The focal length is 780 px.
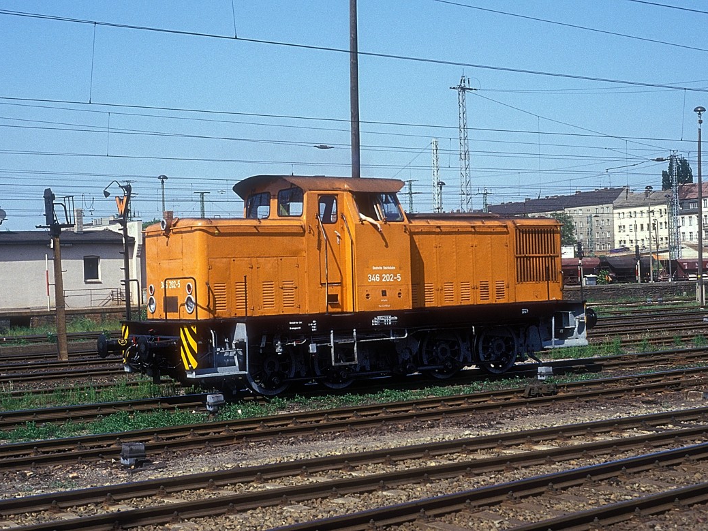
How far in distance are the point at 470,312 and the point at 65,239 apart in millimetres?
27117

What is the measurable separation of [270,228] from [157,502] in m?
6.10

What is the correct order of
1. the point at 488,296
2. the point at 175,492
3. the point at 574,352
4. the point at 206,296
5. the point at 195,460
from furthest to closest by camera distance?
the point at 574,352
the point at 488,296
the point at 206,296
the point at 195,460
the point at 175,492

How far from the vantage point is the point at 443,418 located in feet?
37.4

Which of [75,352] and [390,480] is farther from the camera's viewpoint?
[75,352]

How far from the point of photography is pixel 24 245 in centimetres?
3541

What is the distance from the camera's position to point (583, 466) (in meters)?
8.47

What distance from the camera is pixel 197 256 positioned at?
40.5 feet

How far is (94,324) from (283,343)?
1959 centimetres

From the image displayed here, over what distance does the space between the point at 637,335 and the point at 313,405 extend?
14303 millimetres

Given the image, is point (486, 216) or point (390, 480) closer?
point (390, 480)

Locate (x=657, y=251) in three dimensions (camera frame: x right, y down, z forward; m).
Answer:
(25.03, -1.18, 64.29)

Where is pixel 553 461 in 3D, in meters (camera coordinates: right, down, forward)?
(2.20, 2.16, 8.62)

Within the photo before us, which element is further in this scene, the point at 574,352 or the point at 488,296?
the point at 574,352

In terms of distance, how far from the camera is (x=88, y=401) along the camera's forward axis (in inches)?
530

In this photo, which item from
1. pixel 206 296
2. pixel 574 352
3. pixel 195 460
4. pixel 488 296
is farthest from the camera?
pixel 574 352

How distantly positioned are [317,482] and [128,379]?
9.08 m

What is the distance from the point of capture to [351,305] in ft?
43.6

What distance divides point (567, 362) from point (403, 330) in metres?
5.27

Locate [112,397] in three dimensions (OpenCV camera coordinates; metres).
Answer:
(-4.21, 2.30, 13.69)

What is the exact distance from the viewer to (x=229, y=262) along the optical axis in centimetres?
1248

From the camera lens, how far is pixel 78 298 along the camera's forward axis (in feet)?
121

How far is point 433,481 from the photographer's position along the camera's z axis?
7925 mm
